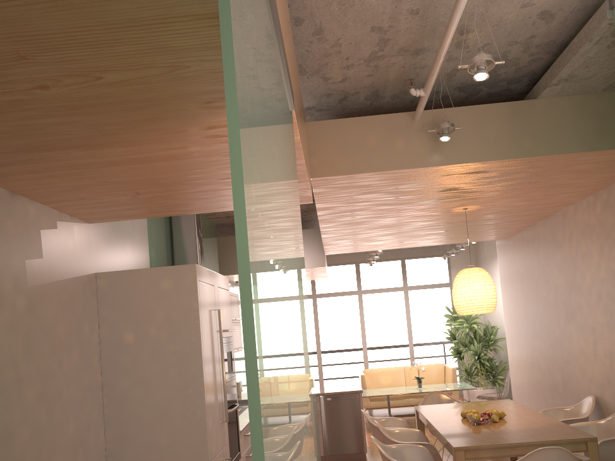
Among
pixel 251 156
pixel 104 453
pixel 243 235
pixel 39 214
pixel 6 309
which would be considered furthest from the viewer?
pixel 104 453

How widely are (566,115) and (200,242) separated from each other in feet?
11.9

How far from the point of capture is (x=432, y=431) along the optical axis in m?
4.94

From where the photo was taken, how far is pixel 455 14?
2637 mm

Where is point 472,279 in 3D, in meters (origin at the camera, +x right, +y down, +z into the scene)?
(1.54, 0.46, 5.20)

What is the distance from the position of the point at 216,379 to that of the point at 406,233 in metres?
3.36

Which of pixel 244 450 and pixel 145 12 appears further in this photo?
pixel 244 450

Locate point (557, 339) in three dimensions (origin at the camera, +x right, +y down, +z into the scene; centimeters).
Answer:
(286, 125, 630)

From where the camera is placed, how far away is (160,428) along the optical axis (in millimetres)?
3732

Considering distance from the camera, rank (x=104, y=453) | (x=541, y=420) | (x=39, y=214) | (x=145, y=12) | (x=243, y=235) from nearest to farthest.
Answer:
(x=243, y=235) < (x=145, y=12) < (x=39, y=214) < (x=104, y=453) < (x=541, y=420)

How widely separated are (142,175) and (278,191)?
195 centimetres

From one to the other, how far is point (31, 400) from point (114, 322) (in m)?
1.00

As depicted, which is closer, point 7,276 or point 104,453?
point 7,276

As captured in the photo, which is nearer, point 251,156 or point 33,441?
point 251,156

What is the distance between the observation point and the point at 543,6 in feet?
10.4

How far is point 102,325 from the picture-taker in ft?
12.7

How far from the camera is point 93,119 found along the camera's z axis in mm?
2161

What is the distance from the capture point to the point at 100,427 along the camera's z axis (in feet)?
12.1

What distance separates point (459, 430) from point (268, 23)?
4059 millimetres

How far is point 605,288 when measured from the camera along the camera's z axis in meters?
5.12

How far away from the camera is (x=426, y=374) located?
10.8 m

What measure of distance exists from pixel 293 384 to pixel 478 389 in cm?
1050

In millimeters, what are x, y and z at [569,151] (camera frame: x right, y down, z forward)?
(1774, -531, 3851)
